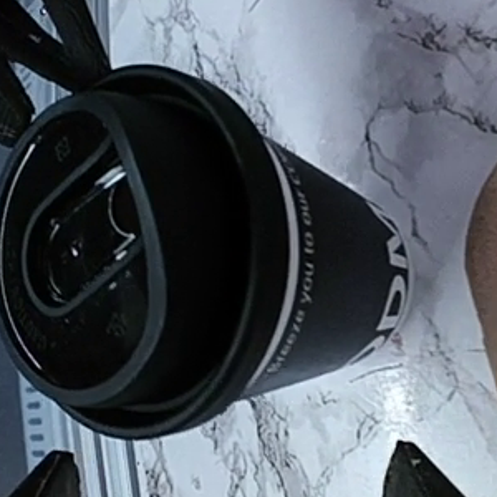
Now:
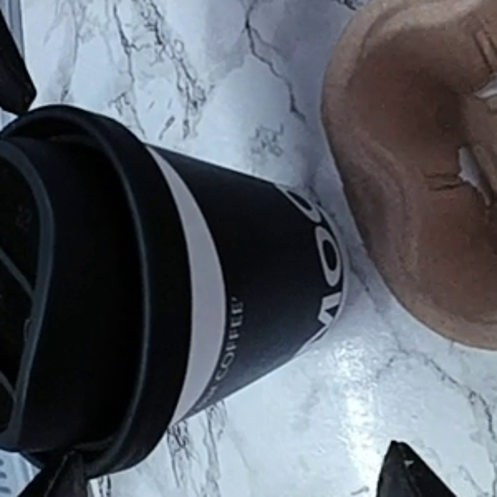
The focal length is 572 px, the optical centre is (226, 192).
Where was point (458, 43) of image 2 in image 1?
out of view
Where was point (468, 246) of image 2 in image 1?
out of view
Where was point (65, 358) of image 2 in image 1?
moved
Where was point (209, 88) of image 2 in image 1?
hidden
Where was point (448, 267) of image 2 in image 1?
out of view
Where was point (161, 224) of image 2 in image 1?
moved
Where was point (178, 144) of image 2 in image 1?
hidden
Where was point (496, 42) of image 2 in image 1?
out of view
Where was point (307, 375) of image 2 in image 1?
out of view
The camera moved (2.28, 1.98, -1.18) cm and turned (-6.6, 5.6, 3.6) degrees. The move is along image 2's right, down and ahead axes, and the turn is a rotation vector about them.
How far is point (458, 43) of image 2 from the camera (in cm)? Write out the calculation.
Match in image 1: out of view, so can't triangulate
Depth by eye ~ 15.2 cm
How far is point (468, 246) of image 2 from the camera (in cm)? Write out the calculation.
Match in image 1: out of view, so can't triangulate
Depth by eye ~ 15.7 cm
